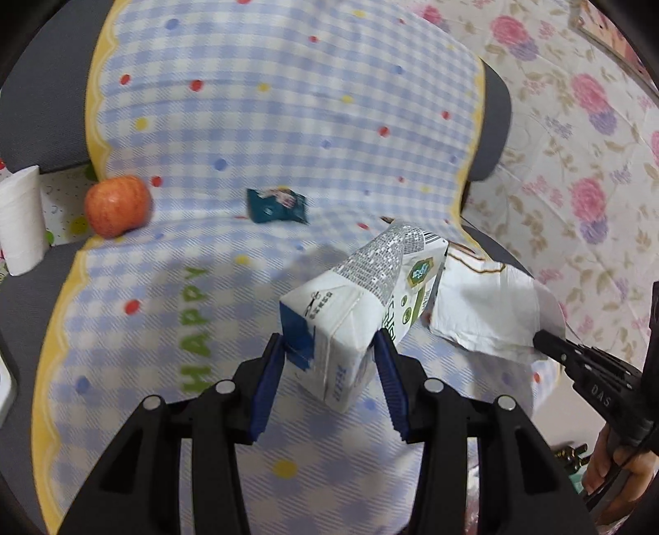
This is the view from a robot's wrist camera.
Prompt: Can the camera see the checkered cloth right now?
Response: Yes.

Prompt: How far away does point [271, 478] sit from the point where this was shot?
Response: 105 mm.

Prompt: Can you see whether point [374, 327] or point [175, 140] is farther from the camera?
Response: Point [175, 140].

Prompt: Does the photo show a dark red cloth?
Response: No.

